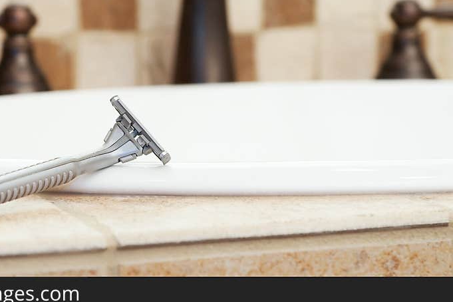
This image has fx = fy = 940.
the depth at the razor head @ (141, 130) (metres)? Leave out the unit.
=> 0.512
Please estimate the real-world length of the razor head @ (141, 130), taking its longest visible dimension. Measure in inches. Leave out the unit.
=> 1.8
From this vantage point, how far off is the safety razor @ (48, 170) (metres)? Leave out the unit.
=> 0.460
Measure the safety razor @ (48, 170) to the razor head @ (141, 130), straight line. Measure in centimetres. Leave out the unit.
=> 7.1
